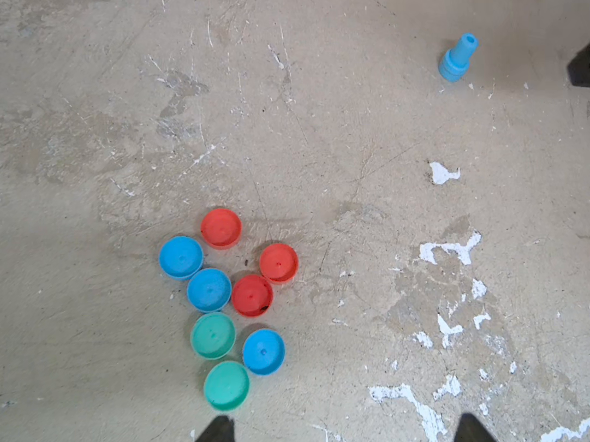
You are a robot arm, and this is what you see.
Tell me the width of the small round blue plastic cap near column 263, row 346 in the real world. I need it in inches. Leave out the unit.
1.0
